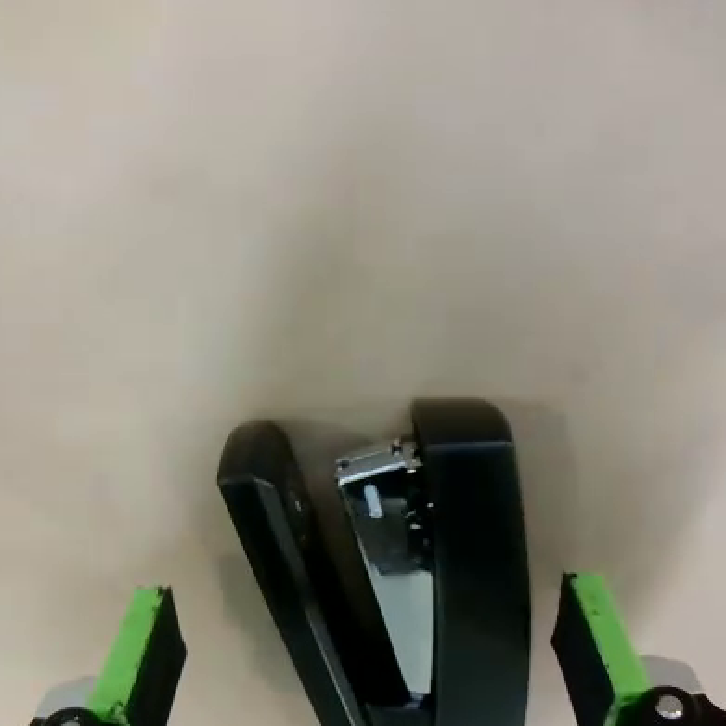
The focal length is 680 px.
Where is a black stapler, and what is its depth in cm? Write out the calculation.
Pixel: (403, 630)
Opposite edges: (282, 637), (529, 606)
Apparent size = sqrt((529 - 282)^2 + (637 - 606)^2) = 249 px
Physical size ≈ 5.0 cm
Depth = focal length * physical size / apparent size = 680 * 5.0 / 249 = 13.7 cm
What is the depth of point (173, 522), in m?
0.16
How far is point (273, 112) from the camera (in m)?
0.13
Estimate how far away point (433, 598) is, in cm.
13.0
